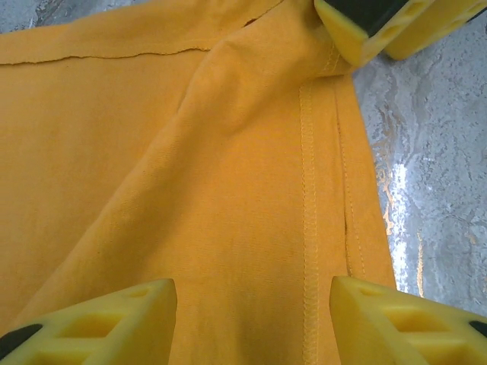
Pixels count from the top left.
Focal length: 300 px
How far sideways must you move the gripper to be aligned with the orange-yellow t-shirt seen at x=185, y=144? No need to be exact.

3 centimeters to the left.

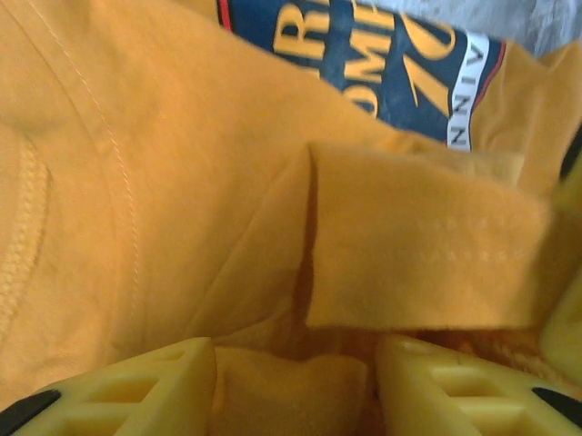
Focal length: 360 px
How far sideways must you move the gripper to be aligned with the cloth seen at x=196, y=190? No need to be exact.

3 centimeters to the left.

